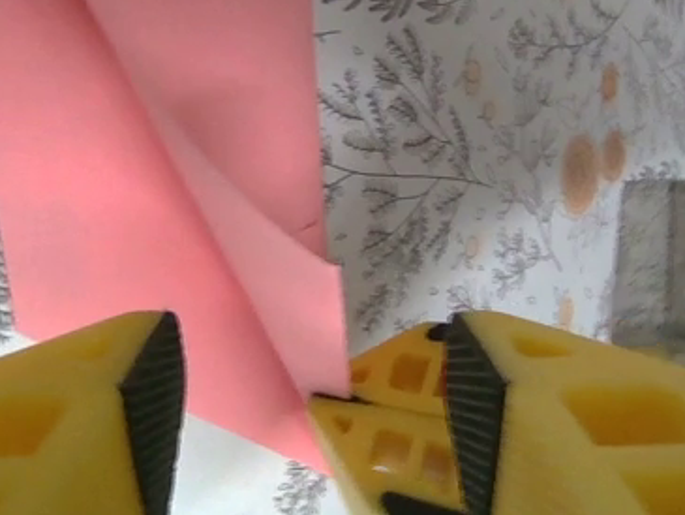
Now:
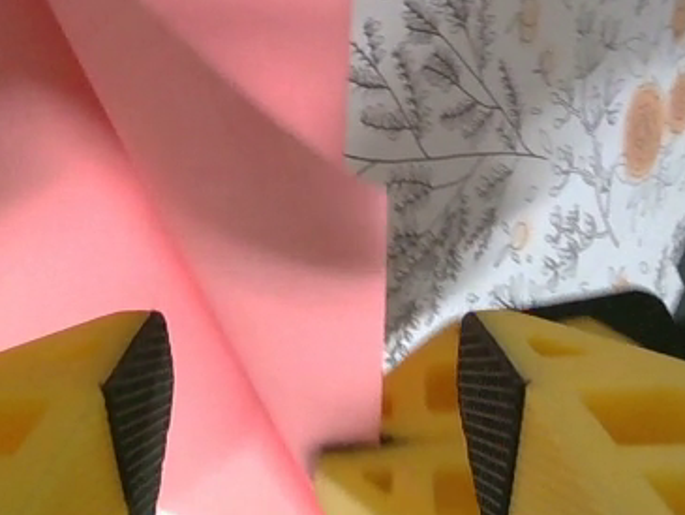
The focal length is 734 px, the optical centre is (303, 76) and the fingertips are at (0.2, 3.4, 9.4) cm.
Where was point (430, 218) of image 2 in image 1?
[397, 222]
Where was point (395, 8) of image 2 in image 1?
[367, 62]
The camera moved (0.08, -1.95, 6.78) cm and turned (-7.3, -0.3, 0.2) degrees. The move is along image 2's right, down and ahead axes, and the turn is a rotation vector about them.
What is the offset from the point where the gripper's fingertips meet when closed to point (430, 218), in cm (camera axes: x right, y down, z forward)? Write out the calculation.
Same point in image 1: (397, 222)
Lens distortion: small
Corrected for the turn = (397, 222) rotated by (7.3, 0.3, -0.2) degrees = (400, 126)
Parallax in y = 126 - 218 = -92 px
Pixels from centre = 126 - 76 = 50 px
Depth = (focal length · move down - pixels from centre · move ahead) / parallax = (734 · (-1.95) - 50 · 6.78) / (-92) = (-1431.3 - 339) / (-92) = -1770.3 / (-92) = 19.2 cm
Right of the camera = (x - centre x) · depth / focal length = (430 - 303) · 19.2 / 734 = 3.3 cm
Down from the camera = (y - centre y) · depth / focal length = (218 - 76) · 19.2 / 734 = 3.7 cm
Offset = (right, down, depth) - fingertips = (3.3, 3.7, 19.2) - (0.2, 3.4, 9.4) = (3.1, 0.3, 9.8) cm
Would closing now pinch that exact spot? no
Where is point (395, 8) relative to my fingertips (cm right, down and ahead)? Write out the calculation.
Same point in image 1: (367, 62)
Lens distortion: small
Corrected for the turn = (367, 62) rotated by (7.3, 0.3, -0.2) degrees = (371, -33)
Parallax in y = -33 - 8 = -41 px
Pixels from centre = -33 - 76 = -109 px
Depth = (focal length · move down - pixels from centre · move ahead) / parallax = (734 · (-1.95) - (-109) · 6.78) / (-41) = (-1431.3 - (-739.02)) / (-41) = -692.28 / (-41) = 16.9 cm
Right of the camera = (x - centre x) · depth / focal length = (395 - 303) · 16.9 / 734 = 2.1 cm
Down from the camera = (y - centre y) · depth / focal length = (8 - 76) · 16.9 / 734 = -1.6 cm
Offset = (right, down, depth) - fingertips = (2.1, -1.6, 16.9) - (0.2, 3.4, 9.4) = (1.9, -5.0, 7.5) cm
Would closing now pinch that exact spot? no
